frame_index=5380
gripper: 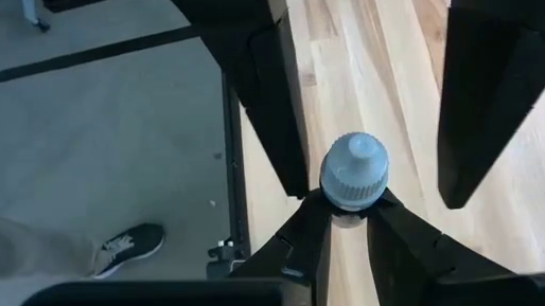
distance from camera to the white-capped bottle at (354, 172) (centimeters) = 8.1
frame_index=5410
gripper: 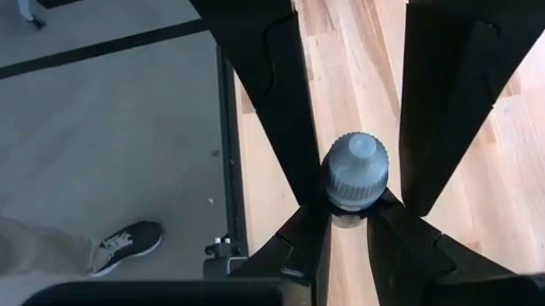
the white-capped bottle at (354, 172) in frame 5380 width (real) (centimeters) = 1.8
